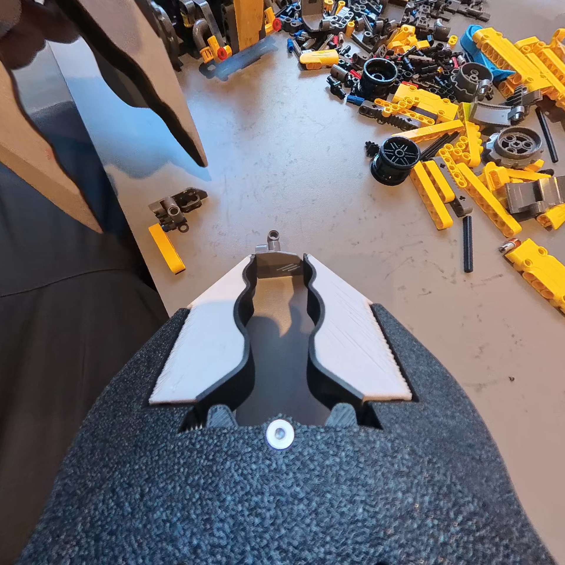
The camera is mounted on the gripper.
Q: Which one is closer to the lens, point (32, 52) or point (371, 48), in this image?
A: point (32, 52)
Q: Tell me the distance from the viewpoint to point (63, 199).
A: approx. 4.6 inches
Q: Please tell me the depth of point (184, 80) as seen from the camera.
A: approx. 8.6 inches
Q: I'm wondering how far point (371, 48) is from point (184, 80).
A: approx. 7.4 inches
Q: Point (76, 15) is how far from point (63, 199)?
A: approx. 3.3 inches
